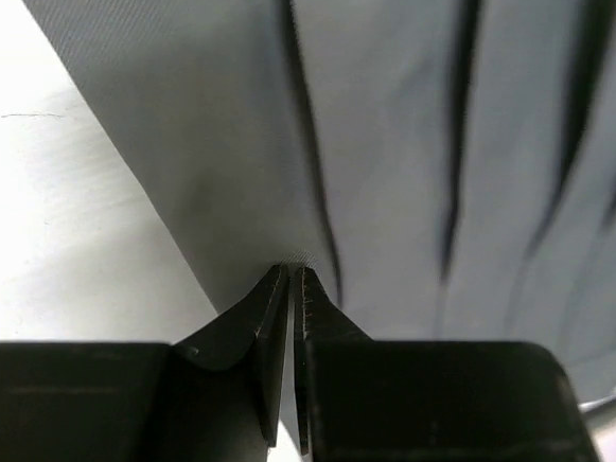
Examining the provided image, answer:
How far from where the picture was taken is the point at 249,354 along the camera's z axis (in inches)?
3.14

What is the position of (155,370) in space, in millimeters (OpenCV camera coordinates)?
(-14, 13, 39)

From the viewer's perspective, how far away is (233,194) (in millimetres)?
136

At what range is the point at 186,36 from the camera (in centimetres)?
10.7

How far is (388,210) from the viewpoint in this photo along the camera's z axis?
0.156 m

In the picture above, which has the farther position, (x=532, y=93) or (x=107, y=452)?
(x=532, y=93)

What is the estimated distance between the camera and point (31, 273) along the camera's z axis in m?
0.132

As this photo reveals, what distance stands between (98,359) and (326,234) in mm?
124

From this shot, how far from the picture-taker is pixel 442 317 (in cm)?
19.9

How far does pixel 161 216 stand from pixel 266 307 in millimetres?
52

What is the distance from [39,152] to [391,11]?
0.108 m

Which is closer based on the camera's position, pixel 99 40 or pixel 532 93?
pixel 99 40

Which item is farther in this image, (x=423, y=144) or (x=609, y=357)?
(x=609, y=357)

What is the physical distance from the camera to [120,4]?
100mm

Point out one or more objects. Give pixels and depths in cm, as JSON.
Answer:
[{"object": "cloth", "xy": [453, 130], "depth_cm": 14.6}]

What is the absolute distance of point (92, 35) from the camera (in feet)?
0.335

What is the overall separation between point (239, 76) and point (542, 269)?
170 mm

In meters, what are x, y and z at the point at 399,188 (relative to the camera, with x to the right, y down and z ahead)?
(0.034, -0.016, 0.152)
